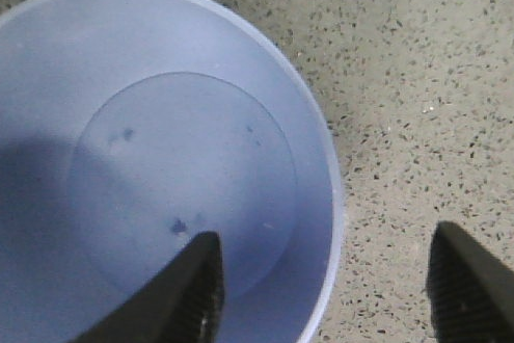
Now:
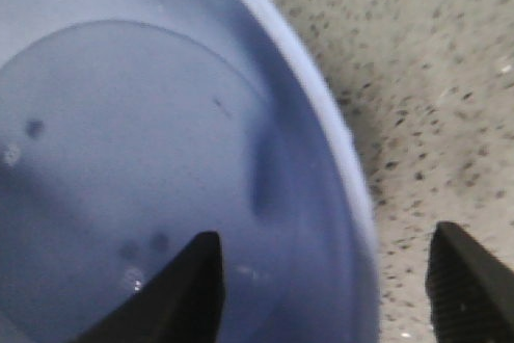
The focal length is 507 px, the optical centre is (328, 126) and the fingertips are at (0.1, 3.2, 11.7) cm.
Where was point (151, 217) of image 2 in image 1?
[196, 200]
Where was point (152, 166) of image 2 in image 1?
[201, 167]
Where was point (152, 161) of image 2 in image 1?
[201, 164]
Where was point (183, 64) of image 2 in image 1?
[225, 101]
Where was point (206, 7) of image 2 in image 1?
[248, 66]
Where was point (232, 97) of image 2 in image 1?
[255, 122]
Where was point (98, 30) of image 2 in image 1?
[170, 78]
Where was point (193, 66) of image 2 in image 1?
[231, 102]
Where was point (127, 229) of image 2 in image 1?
[179, 209]
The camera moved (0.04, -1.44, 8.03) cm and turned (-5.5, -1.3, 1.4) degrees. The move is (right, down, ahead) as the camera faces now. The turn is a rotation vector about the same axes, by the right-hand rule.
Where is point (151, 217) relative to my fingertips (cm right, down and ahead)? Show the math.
Same point in image 1: (196, 200)
Lens distortion: small
With the camera's turn undone = (196, 200) rotated by (5.5, 1.3, -1.4) degrees = (211, 154)
Disparity in y = 154 - 217 = -63 px
Pixels from centre = 154 - 126 = 28 px
Depth = (focal length * move down - pixels from centre * move ahead) / disparity = (507 * (-1.44) - 28 * 8.03) / (-63) = (-730.08 - 224.84) / (-63) = -954.92 / (-63) = 15.2 cm
Right of the camera = (x - centre x) * depth / focal length = (151 - 328) * 15.2 / 507 = -5.3 cm
Down from the camera = (y - centre y) * depth / focal length = (217 - 126) * 15.2 / 507 = 2.7 cm
Offset = (right, down, depth) - fingertips = (-5.3, 2.7, 15.2) - (0.1, 3.2, 11.7) = (-5.4, -0.5, 3.5) cm
Would the fingertips close on that exact spot? no
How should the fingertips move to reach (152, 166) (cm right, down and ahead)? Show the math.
Same point in image 1: (201, 167)
Lens distortion: small
With the camera's turn undone = (201, 167) rotated by (5.5, 1.3, -1.4) degrees = (214, 121)
Disparity in x = 214 - 152 = 62 px
Pixels from centre = 214 - 328 = -114 px
Depth = (focal length * move right - pixels from centre * move ahead) / disparity = (507 * 0.04 - (-114) * 8.03) / 62 = (20.28 - (-915.42)) / 62 = 935.7 / 62 = 15.1 cm
Right of the camera = (x - centre x) * depth / focal length = (152 - 328) * 15.1 / 507 = -5.2 cm
Down from the camera = (y - centre y) * depth / focal length = (166 - 126) * 15.1 / 507 = 1.2 cm
Offset = (right, down, depth) - fingertips = (-5.2, 1.2, 15.1) - (0.1, 3.2, 11.7) = (-5.3, -2.0, 3.4) cm
Would the fingertips close on that exact spot? no
